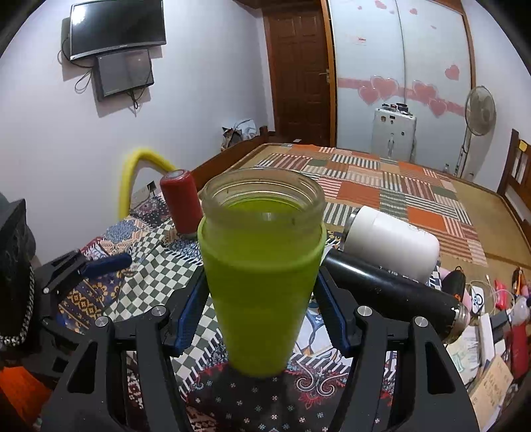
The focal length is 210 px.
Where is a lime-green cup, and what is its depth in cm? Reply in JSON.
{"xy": [262, 231], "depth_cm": 7.7}
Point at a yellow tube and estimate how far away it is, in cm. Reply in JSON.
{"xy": [148, 155], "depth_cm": 117.4}
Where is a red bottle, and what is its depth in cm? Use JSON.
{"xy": [178, 185], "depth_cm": 30.5}
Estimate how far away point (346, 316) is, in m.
0.07
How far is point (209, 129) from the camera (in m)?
1.71
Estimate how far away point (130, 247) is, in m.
0.43
